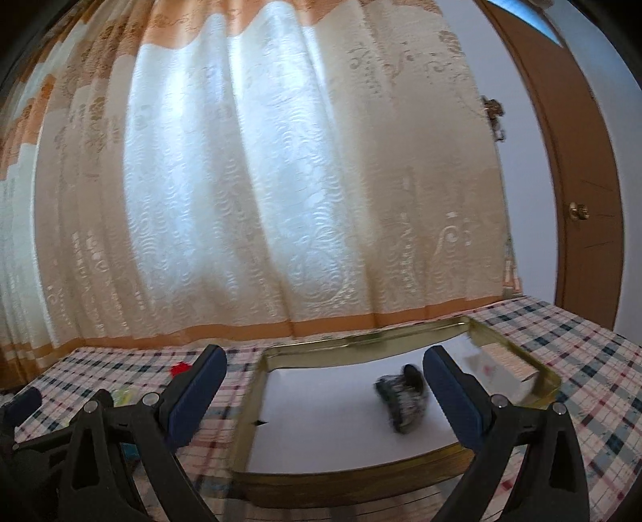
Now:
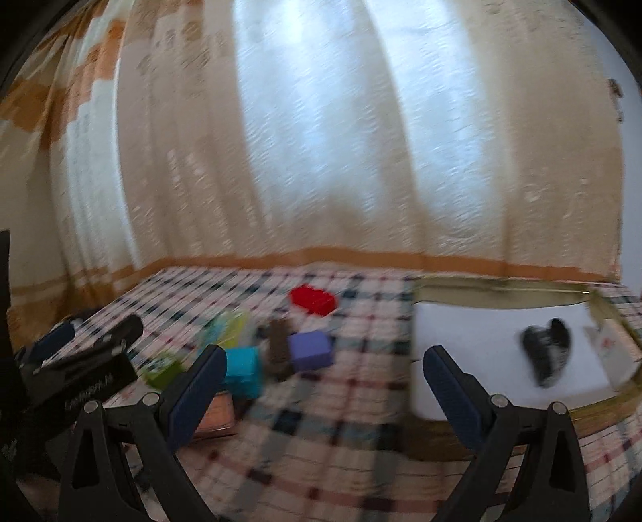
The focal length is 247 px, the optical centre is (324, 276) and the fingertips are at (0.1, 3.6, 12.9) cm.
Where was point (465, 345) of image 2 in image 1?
[316, 403]
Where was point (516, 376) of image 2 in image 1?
[370, 426]
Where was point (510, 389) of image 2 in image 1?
[362, 439]
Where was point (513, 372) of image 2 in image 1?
[367, 422]
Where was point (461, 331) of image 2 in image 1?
[314, 391]
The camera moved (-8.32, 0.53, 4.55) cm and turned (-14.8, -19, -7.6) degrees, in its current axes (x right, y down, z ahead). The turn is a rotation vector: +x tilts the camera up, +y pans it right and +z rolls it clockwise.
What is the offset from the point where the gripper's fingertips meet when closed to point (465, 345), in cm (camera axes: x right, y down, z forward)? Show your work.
Match in image 1: (316, 403)
Lens distortion: too large to triangulate
Depth ~ 21.7 cm
Right of the camera ~ 14.5 cm
Down from the camera ~ 7.1 cm
From the fingertips = (right, down, depth) - fingertips = (14.5, 7.1, 21.7) - (0.1, 3.6, 12.9) = (14.4, 3.5, 8.8) cm
If I closed now, would that point be between the fingertips? no
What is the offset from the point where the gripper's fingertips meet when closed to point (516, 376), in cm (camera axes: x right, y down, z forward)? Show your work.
Match in image 1: (370, 426)
Lens distortion: too large to triangulate
Depth ~ 16.4 cm
Right of the camera ~ 17.9 cm
Down from the camera ~ 9.3 cm
From the fingertips = (right, down, depth) - fingertips = (17.9, 9.3, 16.4) - (0.1, 3.6, 12.9) = (17.8, 5.7, 3.5) cm
If I closed now, would that point be between the fingertips? no
